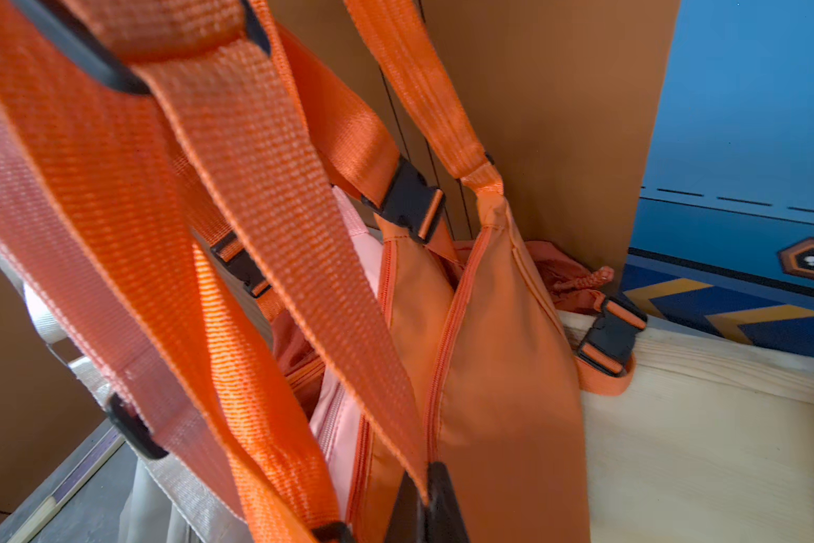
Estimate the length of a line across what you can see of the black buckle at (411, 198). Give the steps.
True size ≈ 3.8 cm
Edge pixels: (392, 223), (425, 181)
Apparent size = √((425 − 392)² + (223 − 181)²) = 53 px
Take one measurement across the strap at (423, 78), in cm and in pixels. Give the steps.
True size ≈ 2.7 cm
Edge pixels: (397, 92), (444, 69)
Apparent size = √((444 − 397)² + (92 − 69)²) = 52 px
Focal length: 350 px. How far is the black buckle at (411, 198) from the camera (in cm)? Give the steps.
Depth = focal length × true size ÷ apparent size = 350 × 3.8 ÷ 53 = 25.1 cm
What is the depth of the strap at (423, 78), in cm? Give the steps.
Depth = focal length × true size ÷ apparent size = 350 × 2.7 ÷ 52 = 18.2 cm
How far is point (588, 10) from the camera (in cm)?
25.7
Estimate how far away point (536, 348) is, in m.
0.295
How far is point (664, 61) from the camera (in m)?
0.254
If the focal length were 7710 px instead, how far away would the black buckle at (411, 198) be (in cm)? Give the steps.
Depth = focal length × true size ÷ apparent size = 7710 × 3.8 ÷ 53 = 552.8 cm
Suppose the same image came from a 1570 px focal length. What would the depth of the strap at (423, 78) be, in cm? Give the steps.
Depth = focal length × true size ÷ apparent size = 1570 × 2.7 ÷ 52 = 81.5 cm
